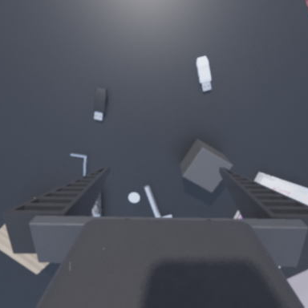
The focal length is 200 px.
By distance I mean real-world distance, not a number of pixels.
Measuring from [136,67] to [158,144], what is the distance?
0.12 meters

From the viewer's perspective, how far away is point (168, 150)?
0.33m

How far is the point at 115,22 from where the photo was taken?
28.0cm

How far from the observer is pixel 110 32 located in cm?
28.4

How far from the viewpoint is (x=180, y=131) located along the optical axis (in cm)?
32.2

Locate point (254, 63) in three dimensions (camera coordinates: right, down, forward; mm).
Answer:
(145, -129, 285)

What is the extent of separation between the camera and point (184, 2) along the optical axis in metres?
0.27

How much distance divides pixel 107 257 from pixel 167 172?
286 mm

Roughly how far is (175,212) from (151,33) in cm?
29.4

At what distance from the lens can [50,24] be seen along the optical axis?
0.936ft

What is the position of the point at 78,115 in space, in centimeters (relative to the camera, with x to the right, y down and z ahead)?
(-12.0, -6.1, 32.4)

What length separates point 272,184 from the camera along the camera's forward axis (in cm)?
32.9

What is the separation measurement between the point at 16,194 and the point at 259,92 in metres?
0.45

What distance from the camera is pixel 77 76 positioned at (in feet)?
1.00
